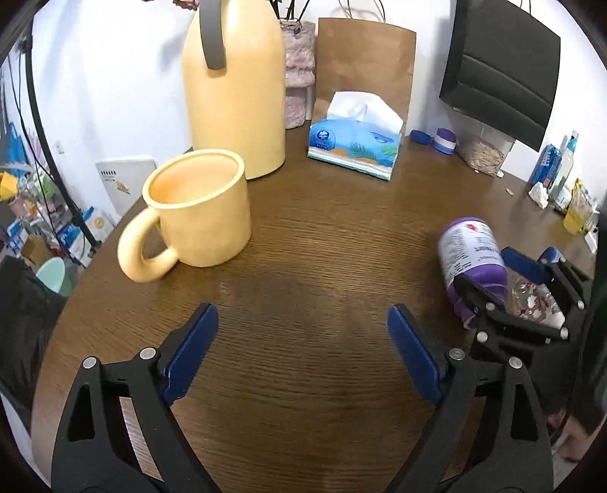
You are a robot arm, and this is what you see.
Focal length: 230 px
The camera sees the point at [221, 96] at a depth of 8.3 inches.
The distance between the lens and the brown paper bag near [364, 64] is 13.8 inches.
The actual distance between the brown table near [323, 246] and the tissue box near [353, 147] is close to 6.4 inches.
